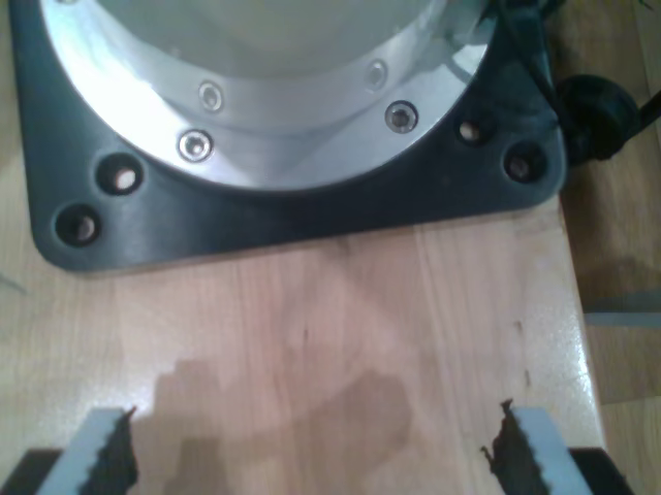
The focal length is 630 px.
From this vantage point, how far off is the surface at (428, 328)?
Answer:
Roughly 177 mm from the viewpoint.
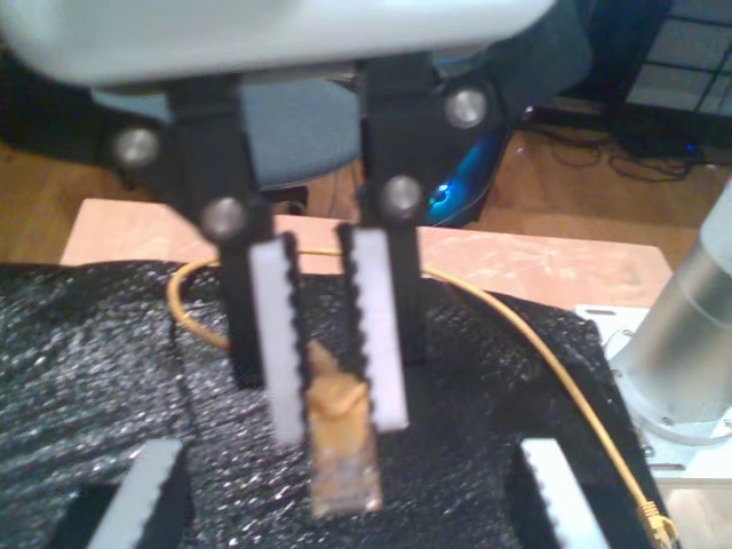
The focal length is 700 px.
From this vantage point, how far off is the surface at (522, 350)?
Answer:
Roughly 512 mm from the viewpoint.
